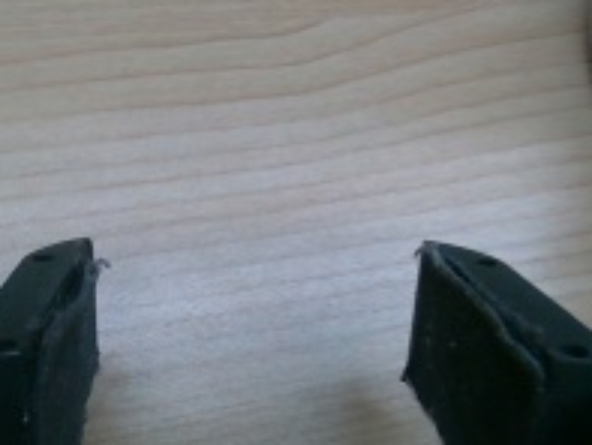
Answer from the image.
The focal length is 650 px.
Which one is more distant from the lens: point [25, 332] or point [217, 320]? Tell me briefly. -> Point [217, 320].
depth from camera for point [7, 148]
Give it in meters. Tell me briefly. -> I'd estimate 0.130 m.
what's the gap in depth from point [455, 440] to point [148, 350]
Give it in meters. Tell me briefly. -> It's 0.027 m farther away.
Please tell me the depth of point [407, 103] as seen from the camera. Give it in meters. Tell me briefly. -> Looks like 0.156 m.
